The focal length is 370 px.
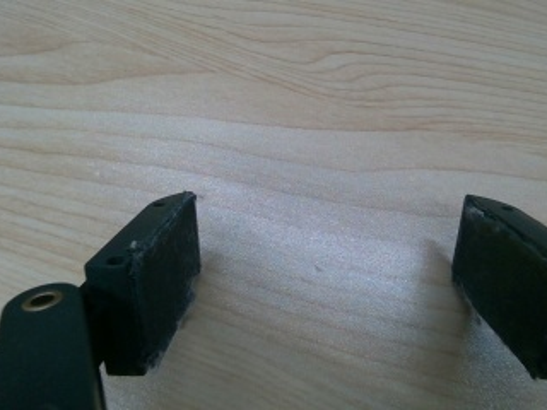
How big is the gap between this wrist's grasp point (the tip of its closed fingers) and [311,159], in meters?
0.023

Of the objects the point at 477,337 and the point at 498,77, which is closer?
the point at 477,337

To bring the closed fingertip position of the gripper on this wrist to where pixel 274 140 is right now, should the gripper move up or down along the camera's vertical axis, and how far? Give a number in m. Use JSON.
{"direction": "up", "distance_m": 0.028}

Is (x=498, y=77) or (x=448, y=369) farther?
(x=498, y=77)

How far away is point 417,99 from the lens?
5.10 inches

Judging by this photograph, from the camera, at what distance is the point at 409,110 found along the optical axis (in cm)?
12.8

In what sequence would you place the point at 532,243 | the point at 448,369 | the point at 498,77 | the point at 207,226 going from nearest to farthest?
the point at 532,243 < the point at 448,369 < the point at 207,226 < the point at 498,77

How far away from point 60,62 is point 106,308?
0.404 ft

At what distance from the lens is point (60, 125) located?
0.434ft

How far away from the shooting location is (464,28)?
5.77 inches

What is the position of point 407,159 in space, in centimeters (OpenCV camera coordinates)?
(4.4, -1.5, 11.8)

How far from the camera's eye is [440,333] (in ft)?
0.304

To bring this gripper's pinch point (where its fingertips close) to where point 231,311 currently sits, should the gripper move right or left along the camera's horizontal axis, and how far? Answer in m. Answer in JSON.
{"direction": "left", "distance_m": 0.027}

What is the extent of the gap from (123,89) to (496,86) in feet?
0.448

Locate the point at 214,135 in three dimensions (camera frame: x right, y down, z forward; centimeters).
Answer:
(-2.0, -2.3, 12.7)

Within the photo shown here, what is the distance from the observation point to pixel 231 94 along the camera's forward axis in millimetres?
135

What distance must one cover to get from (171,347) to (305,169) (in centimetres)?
6.4

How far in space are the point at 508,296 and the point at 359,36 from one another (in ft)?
0.380

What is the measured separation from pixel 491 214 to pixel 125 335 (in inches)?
2.94

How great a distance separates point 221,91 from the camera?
0.136 meters

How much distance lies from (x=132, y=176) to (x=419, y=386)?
0.101 metres

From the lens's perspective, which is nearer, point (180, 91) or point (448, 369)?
point (448, 369)

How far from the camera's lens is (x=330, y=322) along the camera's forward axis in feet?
0.315

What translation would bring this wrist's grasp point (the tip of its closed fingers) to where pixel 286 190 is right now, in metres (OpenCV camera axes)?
(-0.012, -0.011, 0.004)

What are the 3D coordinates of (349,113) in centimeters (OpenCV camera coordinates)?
(2.7, -3.2, 12.8)

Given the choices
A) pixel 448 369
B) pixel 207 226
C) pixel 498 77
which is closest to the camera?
pixel 448 369

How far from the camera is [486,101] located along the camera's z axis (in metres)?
0.128
